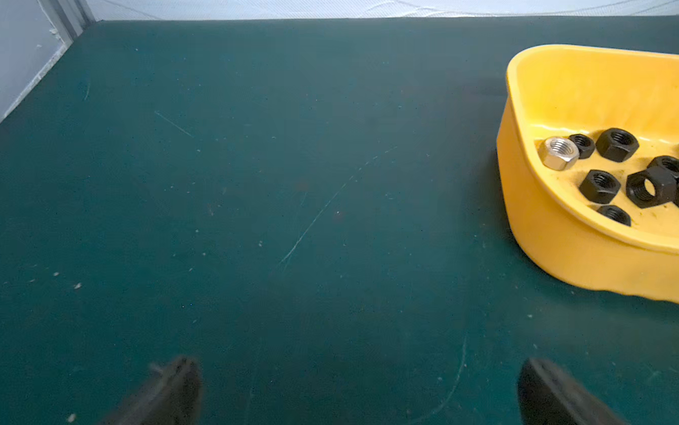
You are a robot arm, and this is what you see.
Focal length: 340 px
How far apart are the surface at <553, 401> and the surface at <258, 424> in real space, point to point? [millimetres]
Answer:
126
Compare the depth of the surface at <195, 159> and the surface at <306, 7>. Which is farther?
Answer:
surface at <306, 7>
Find out if the surface at <258, 424> is farther than 70 mm from the camera
Answer yes or no.
Answer:
yes
distance camera the surface at <553, 401>
[millimetres]
Answer:
82
